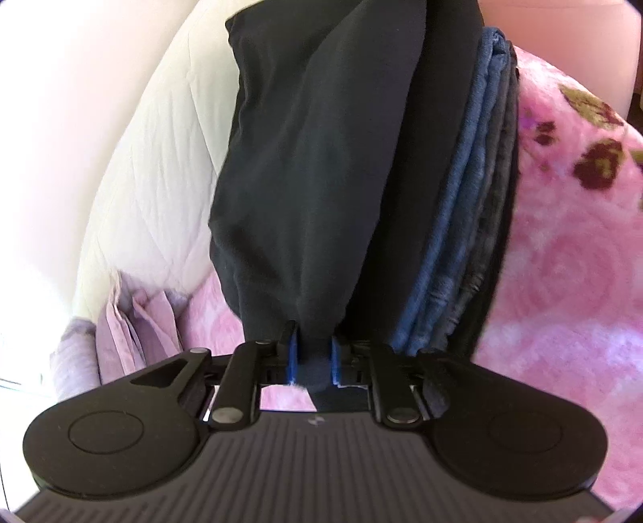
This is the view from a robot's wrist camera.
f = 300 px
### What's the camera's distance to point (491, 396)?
0.061 m

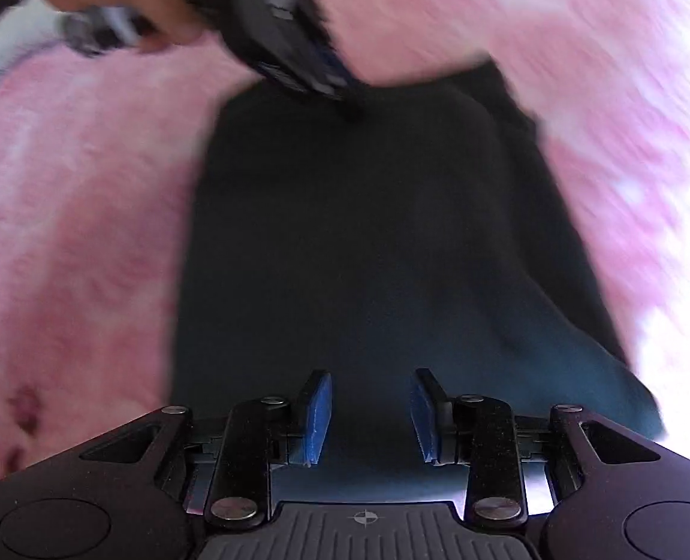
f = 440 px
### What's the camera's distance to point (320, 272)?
0.273 m

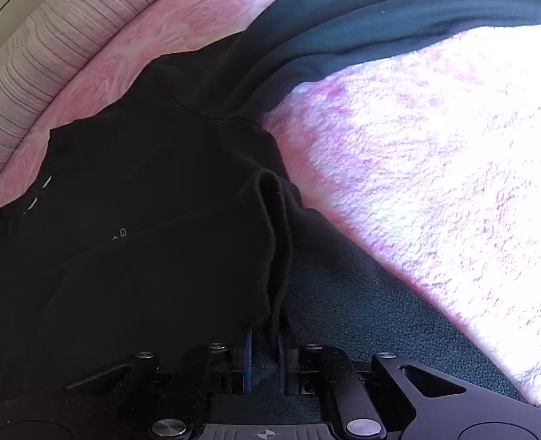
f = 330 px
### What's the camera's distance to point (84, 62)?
0.439 m

